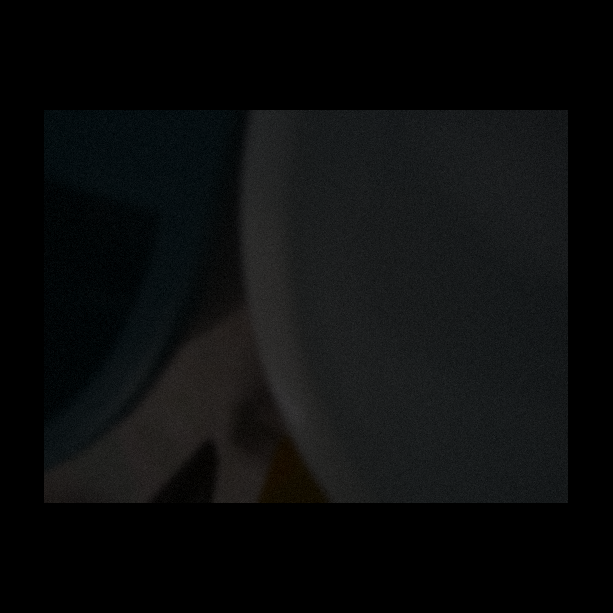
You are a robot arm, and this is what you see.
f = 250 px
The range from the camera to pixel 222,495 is 10.8 cm.
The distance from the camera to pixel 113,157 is 9.7 cm.
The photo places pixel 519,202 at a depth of 8.0 cm.
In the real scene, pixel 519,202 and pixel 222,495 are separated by 15.4 cm, point to point.
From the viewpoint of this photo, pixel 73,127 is 9.7 cm away.
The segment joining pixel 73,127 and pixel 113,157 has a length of 1.9 cm.
